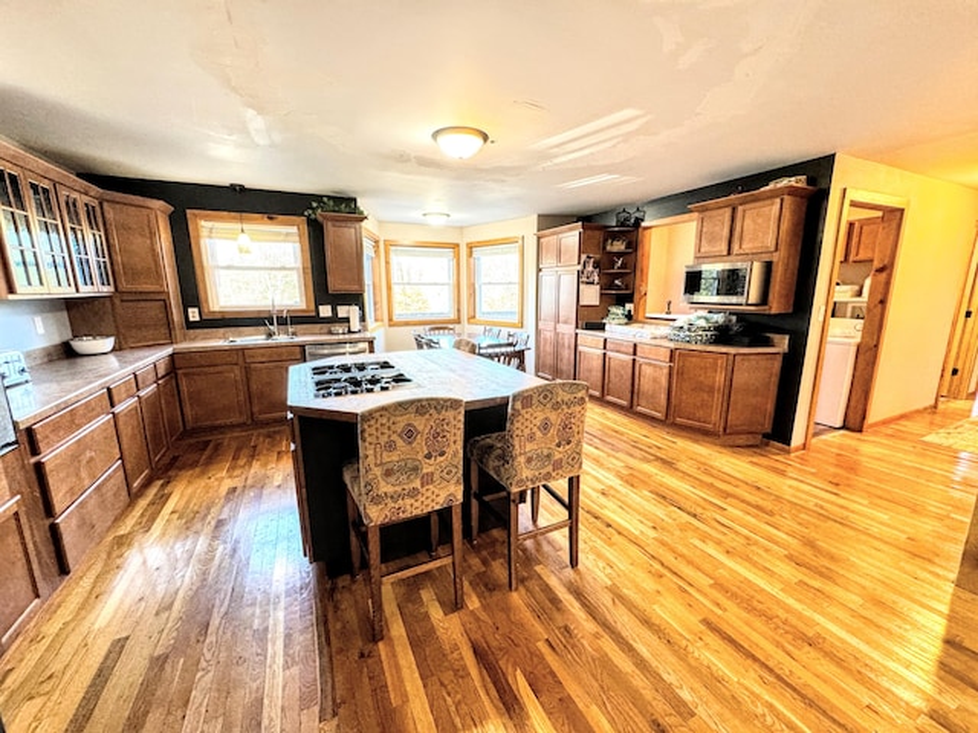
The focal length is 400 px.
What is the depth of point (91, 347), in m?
3.146
